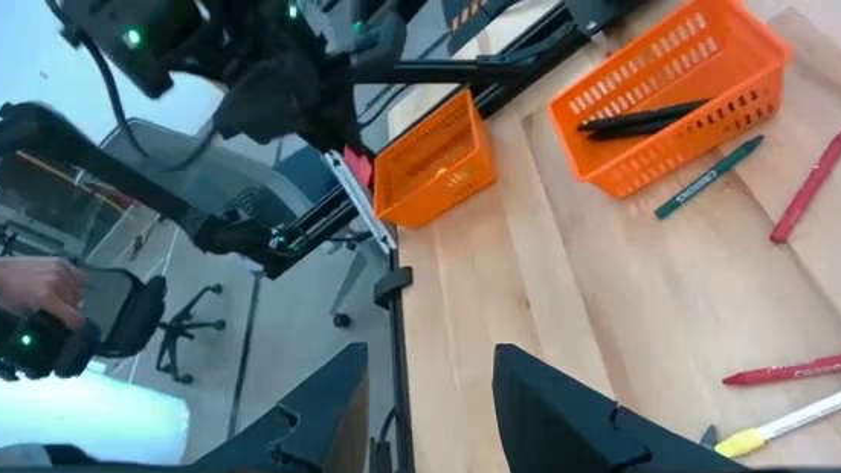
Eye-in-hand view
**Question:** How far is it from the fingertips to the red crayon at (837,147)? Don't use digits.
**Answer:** Fifteen inches

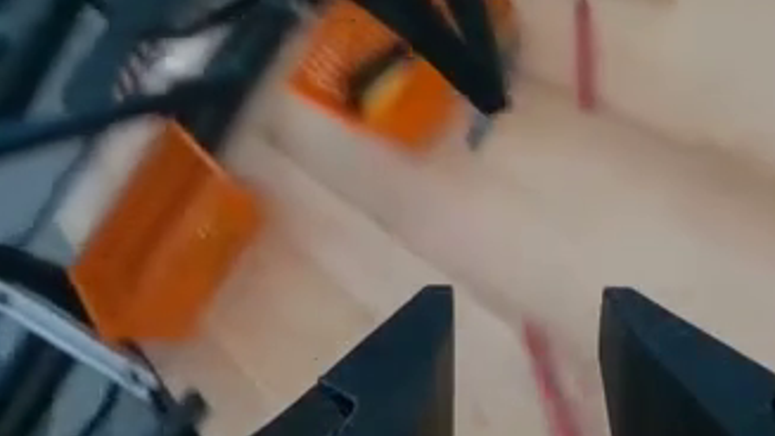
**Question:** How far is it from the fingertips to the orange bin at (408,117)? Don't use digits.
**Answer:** Sixteen inches

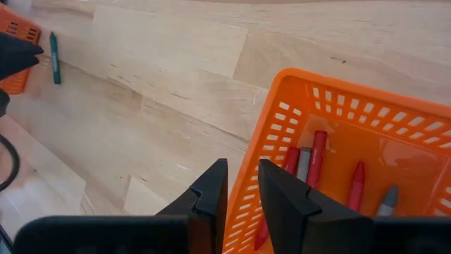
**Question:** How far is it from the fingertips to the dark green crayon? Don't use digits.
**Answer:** Sixteen inches

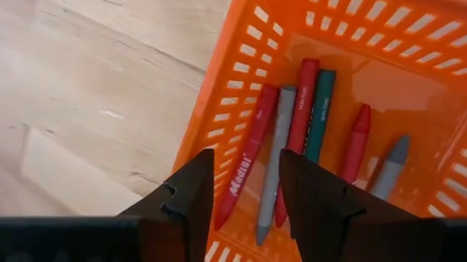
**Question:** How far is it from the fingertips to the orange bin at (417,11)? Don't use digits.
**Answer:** Three inches

